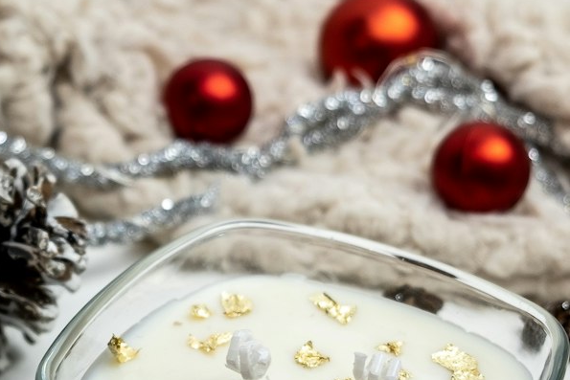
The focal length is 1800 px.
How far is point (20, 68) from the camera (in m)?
0.55
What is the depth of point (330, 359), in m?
0.43
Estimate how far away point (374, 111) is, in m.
0.57
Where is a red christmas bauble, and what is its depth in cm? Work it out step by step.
Position in the image: (374, 33)
Edges: (320, 52), (429, 15)
Size in the image = sqrt((429 - 320)^2 + (52 - 15)^2) = 115 px
Actual size ≈ 3.7 cm
Depth = focal length * actual size / size in the image = 1800 * 3.7 / 115 = 57.9 cm
